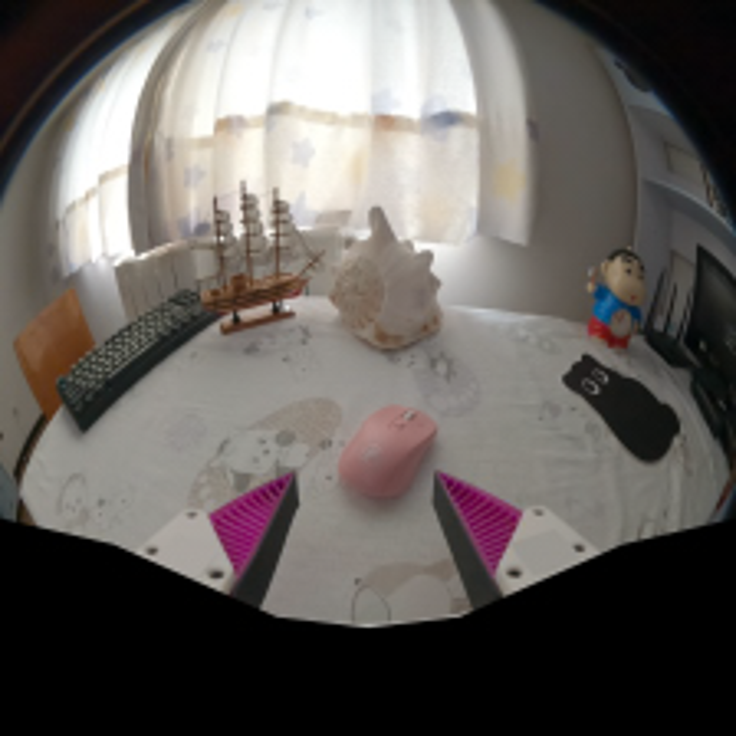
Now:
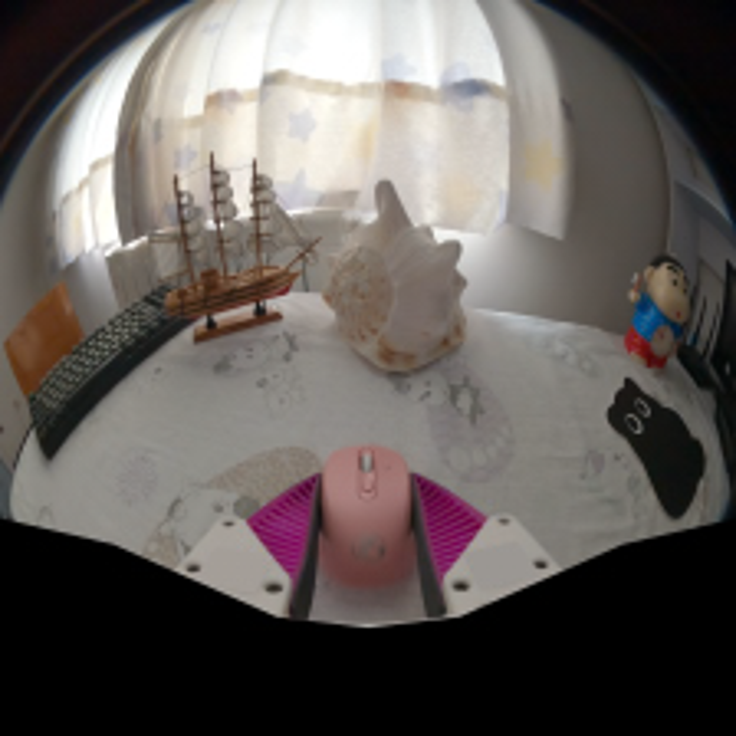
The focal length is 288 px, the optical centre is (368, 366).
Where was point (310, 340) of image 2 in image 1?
[320, 329]
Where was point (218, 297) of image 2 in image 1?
[246, 296]
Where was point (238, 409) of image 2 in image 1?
[270, 376]
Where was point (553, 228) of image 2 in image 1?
[519, 236]
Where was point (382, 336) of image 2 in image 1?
[377, 323]
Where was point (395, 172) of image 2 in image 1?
[383, 195]
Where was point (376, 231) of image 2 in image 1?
[370, 245]
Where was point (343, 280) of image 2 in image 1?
[345, 283]
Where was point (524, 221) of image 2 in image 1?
[493, 231]
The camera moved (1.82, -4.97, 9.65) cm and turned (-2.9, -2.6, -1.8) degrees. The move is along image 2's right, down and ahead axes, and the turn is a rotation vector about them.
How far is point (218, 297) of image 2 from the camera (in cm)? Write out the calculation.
Match in image 1: (246, 296)
Lens distortion: too large to triangulate
Estimated depth ≈ 31.5 cm
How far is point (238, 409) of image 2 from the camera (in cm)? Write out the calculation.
Match in image 1: (270, 376)
Lens distortion: too large to triangulate
Estimated depth ≈ 25.7 cm
